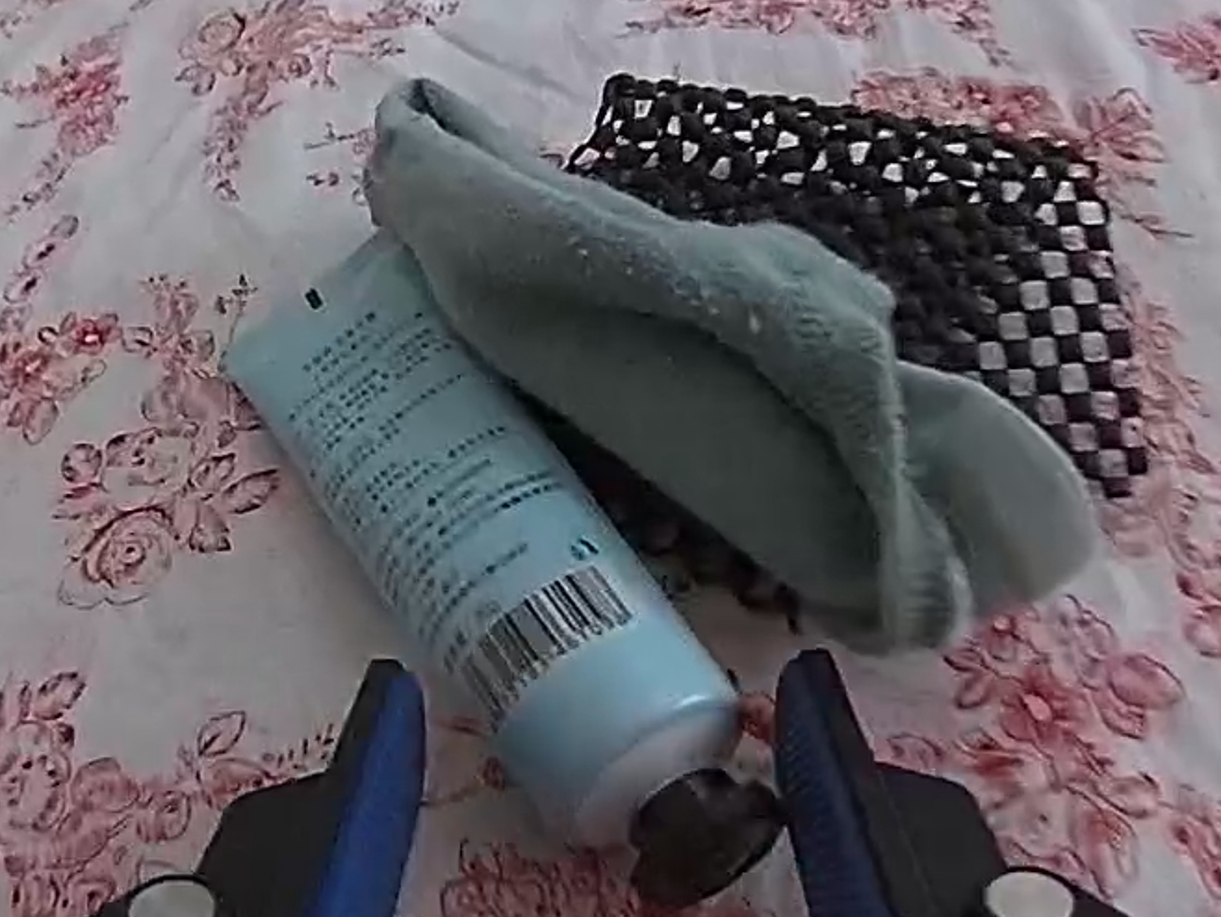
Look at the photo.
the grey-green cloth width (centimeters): 3.5
